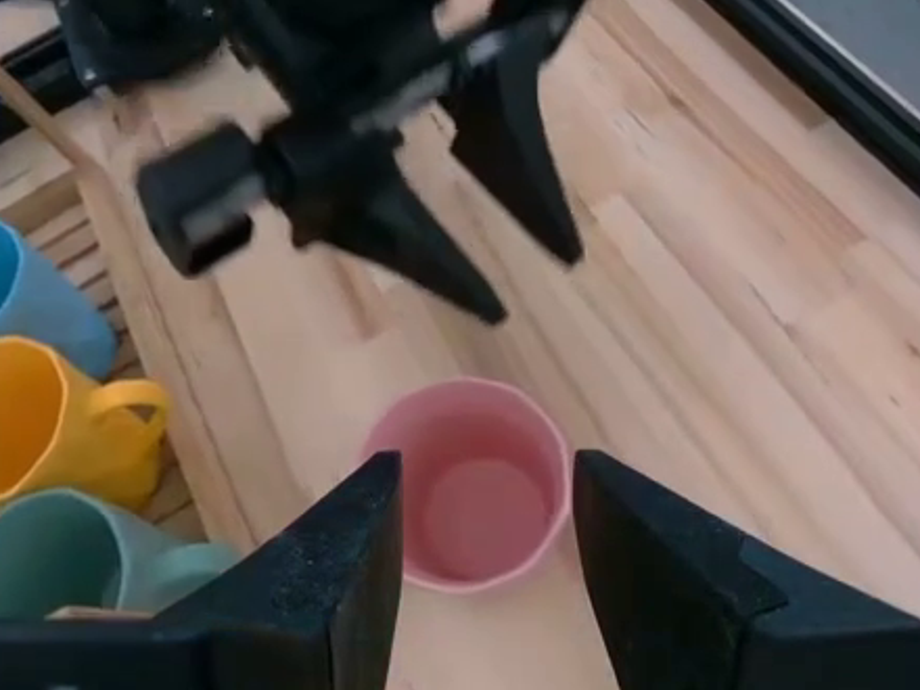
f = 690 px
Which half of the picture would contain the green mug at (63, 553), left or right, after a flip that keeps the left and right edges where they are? Left.
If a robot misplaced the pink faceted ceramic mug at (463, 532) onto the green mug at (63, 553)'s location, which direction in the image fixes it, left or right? Right.
